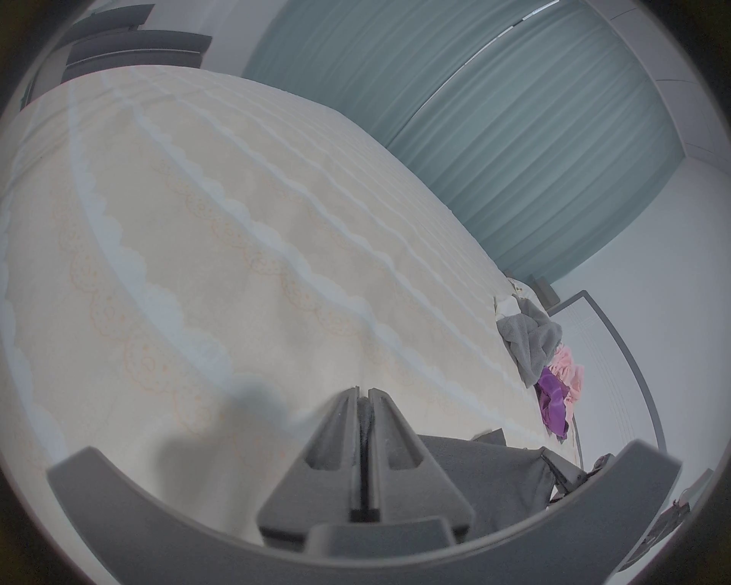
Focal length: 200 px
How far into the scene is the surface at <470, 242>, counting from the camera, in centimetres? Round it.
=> 78
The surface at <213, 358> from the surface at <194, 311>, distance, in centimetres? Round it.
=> 2
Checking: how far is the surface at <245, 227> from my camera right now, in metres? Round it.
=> 0.11
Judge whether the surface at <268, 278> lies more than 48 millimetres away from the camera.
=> Yep
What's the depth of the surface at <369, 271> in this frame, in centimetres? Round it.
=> 17
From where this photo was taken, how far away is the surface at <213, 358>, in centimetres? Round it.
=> 7
